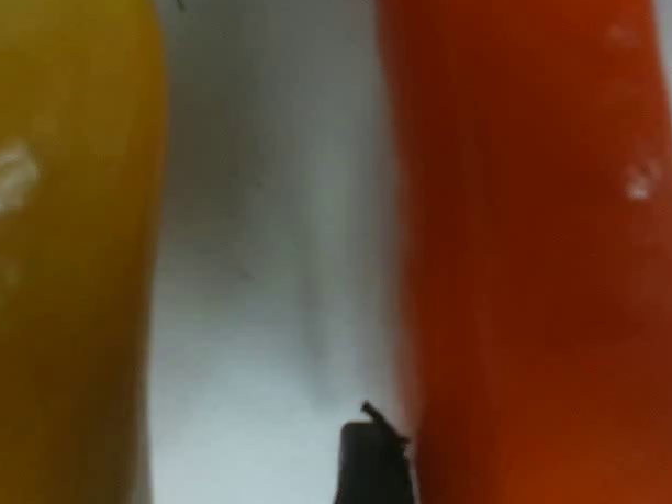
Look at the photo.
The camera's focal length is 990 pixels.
- 200 millimeters: is the point at (131,114) farther than that from the camera? Return a boolean.
= false
- Work out how far the point at (380,47) is from the camera's viewpoint. [millimeters]
= 124
- Could you estimate how far the point at (18,390) is from the camera (millimeters)?
= 91
- is the point at (499,224) further away than 55 millimeters from cam
Return a boolean.
= true
- Depth reading at the point at (570,115) (millimeters)?
= 112
- Is the point at (206,458) nearer than 200 millimeters to the camera or not? Return a boolean.
= true
- Please report the distance between the lens and the point at (243,33). [millimeters]
= 125
